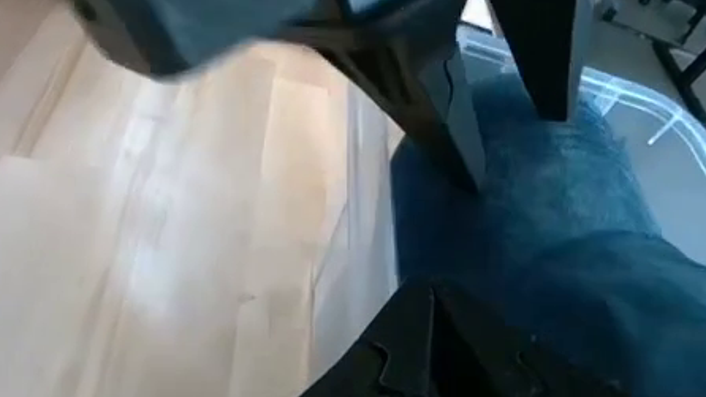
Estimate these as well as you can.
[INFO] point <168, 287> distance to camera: 26.7 cm
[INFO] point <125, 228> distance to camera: 28.1 cm
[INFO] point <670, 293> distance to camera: 10.7 cm
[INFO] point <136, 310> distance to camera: 25.6 cm
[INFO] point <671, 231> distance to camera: 24.8 cm
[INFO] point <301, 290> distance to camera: 29.0 cm
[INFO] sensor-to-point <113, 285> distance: 25.9 cm
